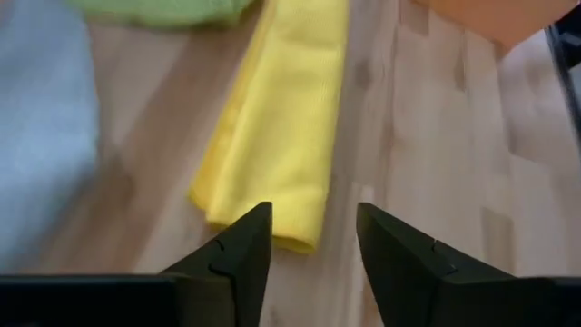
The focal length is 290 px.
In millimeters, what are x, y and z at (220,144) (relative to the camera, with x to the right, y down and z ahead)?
(-44, -13, 180)

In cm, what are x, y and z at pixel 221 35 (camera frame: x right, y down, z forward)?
(-6.0, -10.9, 24.5)

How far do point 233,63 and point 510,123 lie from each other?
27.5cm

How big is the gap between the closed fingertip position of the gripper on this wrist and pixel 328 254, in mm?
86

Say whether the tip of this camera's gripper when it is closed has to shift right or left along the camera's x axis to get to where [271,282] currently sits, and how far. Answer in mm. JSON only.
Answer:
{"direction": "left", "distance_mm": 22}

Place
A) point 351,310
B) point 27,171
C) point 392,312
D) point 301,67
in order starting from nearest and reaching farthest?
point 392,312 → point 27,171 → point 351,310 → point 301,67

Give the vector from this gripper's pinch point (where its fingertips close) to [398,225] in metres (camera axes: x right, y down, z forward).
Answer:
(0.020, -0.002, -0.025)

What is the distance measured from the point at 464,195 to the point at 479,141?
2.61 inches

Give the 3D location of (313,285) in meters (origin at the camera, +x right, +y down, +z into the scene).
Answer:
(0.013, 0.071, 0.175)

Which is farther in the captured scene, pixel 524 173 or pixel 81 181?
pixel 524 173

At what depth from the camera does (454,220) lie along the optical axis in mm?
223

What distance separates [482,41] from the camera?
0.346m

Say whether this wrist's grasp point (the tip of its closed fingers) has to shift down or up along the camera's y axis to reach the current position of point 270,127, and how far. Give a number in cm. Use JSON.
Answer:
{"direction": "up", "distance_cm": 4.3}

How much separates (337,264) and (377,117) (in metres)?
0.129

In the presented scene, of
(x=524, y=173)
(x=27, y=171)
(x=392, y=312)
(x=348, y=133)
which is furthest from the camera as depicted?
(x=524, y=173)

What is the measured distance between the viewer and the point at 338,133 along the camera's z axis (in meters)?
0.231

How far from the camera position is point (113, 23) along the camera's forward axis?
0.730 feet

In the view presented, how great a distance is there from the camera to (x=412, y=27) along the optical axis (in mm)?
322

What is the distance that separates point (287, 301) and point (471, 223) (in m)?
0.156

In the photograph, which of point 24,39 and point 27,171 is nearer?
point 27,171

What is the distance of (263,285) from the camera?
89mm

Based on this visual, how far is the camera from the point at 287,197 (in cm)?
16.8

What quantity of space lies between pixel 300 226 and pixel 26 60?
197mm

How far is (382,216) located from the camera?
0.301 ft

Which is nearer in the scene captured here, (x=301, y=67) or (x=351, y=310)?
(x=351, y=310)

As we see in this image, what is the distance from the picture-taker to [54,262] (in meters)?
0.147

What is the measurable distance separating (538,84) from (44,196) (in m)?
0.463
